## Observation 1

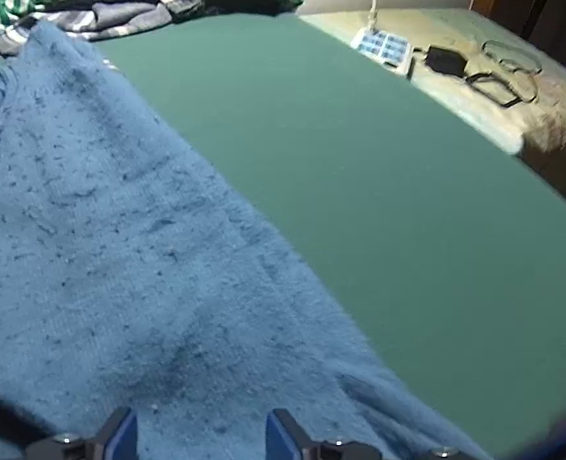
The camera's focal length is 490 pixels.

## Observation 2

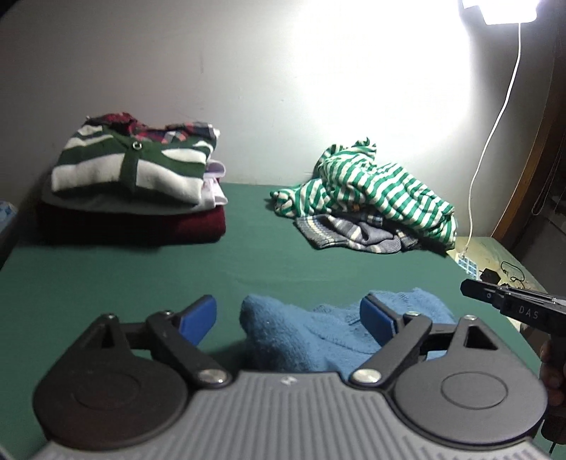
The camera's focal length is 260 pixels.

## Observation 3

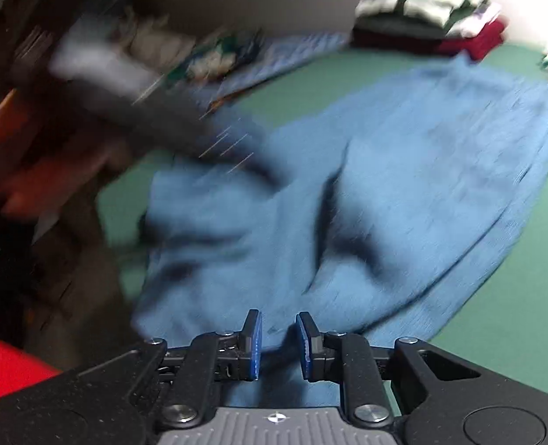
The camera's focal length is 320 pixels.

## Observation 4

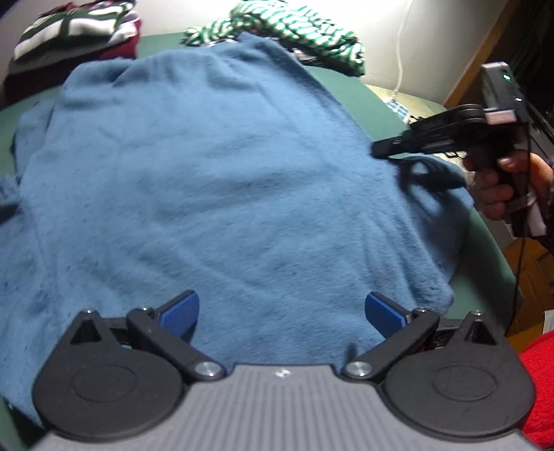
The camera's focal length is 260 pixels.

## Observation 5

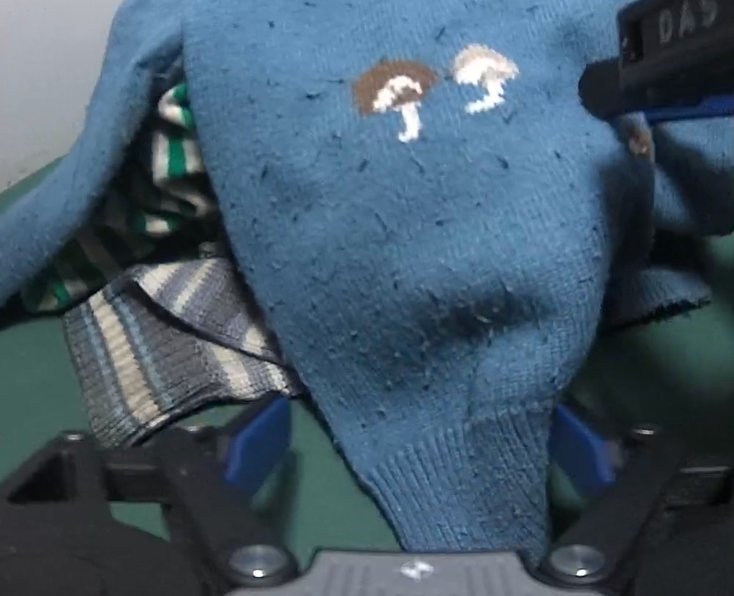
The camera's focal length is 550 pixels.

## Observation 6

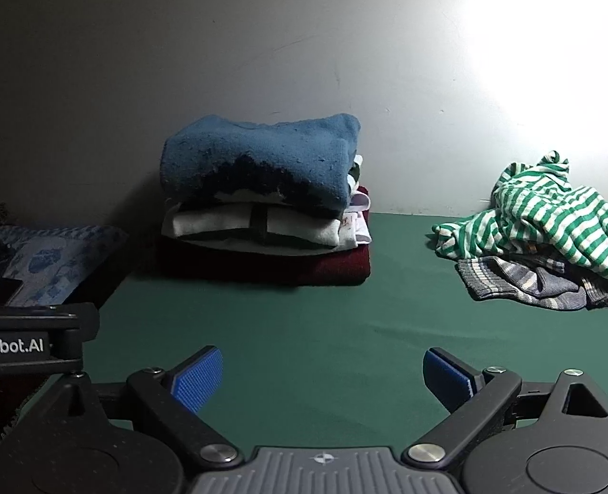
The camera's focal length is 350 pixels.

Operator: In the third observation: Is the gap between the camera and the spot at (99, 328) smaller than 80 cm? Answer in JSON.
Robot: {"value": false}
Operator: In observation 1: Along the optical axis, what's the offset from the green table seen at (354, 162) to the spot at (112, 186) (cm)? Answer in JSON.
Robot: {"value_cm": -8.0}
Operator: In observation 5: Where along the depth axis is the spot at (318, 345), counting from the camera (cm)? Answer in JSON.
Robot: {"value_cm": 15.4}
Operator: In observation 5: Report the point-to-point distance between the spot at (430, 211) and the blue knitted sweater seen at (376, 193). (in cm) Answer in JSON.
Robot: {"value_cm": 1.5}
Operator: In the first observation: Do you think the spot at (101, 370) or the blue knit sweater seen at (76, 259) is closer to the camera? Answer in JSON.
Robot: {"value": "spot at (101, 370)"}
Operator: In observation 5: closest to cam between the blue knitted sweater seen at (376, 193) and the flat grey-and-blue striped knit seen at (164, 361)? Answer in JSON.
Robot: {"value": "blue knitted sweater"}
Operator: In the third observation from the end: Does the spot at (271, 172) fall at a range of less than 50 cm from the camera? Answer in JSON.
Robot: {"value": true}
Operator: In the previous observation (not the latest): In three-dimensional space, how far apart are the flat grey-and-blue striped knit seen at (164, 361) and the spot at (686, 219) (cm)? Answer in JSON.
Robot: {"value_cm": 18.6}
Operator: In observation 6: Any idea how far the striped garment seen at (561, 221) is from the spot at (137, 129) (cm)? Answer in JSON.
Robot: {"value_cm": 70.3}
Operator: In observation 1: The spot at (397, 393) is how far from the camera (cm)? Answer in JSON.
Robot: {"value_cm": 18.1}
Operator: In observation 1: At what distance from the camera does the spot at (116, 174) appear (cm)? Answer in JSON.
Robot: {"value_cm": 26.0}
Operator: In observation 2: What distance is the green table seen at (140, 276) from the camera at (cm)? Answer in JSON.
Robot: {"value_cm": 26.4}
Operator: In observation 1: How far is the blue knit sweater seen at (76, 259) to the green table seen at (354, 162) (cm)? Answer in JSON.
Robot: {"value_cm": 19.9}
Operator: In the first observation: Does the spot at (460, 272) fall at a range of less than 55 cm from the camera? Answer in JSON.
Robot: {"value": true}
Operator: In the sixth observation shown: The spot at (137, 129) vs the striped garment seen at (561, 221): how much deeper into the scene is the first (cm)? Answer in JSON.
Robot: {"value_cm": 18.5}
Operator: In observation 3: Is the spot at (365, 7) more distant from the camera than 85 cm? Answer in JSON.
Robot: {"value": false}
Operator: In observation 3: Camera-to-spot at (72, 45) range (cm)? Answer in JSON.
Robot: {"value_cm": 11.9}
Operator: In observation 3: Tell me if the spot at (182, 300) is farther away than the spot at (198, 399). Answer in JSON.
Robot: {"value": true}
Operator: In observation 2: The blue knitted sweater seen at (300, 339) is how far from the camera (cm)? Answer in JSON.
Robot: {"value_cm": 16.5}
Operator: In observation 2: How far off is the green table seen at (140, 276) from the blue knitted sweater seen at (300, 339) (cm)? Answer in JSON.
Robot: {"value_cm": 20.5}
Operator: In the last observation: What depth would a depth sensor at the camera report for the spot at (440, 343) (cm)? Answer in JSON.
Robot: {"value_cm": 34.3}
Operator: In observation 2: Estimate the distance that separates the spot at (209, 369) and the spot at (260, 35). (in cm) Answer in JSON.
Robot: {"value_cm": 51.3}
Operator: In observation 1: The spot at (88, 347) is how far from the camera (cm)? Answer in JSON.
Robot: {"value_cm": 17.8}
